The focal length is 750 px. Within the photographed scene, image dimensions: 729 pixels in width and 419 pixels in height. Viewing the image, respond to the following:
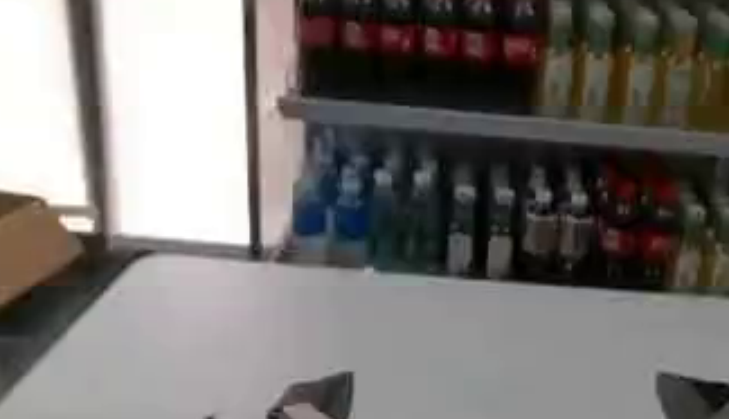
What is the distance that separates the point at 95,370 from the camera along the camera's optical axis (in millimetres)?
485

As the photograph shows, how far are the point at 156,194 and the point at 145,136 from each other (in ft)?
0.556

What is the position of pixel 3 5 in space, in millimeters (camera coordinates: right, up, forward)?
(-933, 534, 2078)

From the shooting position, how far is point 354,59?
132.6cm

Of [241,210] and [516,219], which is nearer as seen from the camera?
[516,219]

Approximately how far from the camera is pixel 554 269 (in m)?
1.394

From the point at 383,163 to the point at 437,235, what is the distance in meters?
0.175

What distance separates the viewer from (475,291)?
22.90 inches

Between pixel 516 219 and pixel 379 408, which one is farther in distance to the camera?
pixel 516 219

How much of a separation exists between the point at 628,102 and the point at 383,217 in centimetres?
49.4

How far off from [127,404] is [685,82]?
1105 mm

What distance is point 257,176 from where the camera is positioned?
1.320m

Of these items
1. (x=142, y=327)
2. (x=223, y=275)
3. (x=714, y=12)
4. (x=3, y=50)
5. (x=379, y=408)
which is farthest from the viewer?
(x=3, y=50)

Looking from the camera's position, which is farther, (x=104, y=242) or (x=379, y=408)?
(x=104, y=242)

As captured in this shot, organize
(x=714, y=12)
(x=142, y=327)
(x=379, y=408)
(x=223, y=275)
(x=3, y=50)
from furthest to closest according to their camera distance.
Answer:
1. (x=3, y=50)
2. (x=714, y=12)
3. (x=223, y=275)
4. (x=142, y=327)
5. (x=379, y=408)

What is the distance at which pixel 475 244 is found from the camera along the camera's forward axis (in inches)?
55.72

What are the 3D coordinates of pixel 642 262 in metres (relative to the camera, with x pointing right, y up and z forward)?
(0.532, -0.101, 1.362)

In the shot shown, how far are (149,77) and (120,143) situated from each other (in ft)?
0.682

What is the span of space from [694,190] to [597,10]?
0.425 meters

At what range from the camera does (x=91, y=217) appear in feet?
7.236

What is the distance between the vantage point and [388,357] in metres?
0.500

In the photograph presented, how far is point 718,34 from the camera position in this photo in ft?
4.000

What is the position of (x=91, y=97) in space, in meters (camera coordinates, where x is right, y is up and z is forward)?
(-0.711, 0.295, 2.073)
